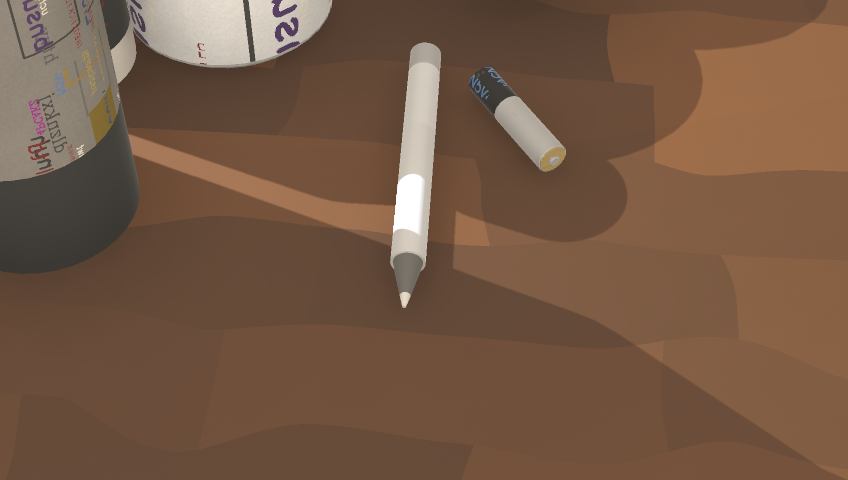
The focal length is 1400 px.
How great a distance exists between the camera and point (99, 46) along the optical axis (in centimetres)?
38.9

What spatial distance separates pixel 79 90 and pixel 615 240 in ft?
0.544

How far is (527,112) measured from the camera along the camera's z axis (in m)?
0.454

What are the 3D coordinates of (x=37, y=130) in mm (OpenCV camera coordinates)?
(-106, -30, 382)

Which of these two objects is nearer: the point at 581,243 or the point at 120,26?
the point at 581,243

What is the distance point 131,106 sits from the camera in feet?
1.546

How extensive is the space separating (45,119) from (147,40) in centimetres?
10.8

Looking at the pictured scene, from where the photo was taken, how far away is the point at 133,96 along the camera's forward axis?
1.557ft

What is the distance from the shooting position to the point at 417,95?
45.9 cm

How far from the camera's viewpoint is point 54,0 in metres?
0.361

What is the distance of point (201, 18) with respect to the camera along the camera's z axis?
46.3 cm

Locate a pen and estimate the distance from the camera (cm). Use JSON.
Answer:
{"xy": [415, 168], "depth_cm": 43.7}

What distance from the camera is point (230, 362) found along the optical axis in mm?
400

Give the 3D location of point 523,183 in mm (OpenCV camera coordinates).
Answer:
(32, -18, 447)

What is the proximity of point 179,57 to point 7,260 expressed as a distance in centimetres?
10.0

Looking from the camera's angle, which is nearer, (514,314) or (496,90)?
(514,314)

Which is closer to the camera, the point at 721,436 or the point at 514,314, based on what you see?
the point at 721,436

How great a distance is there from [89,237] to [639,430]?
172mm
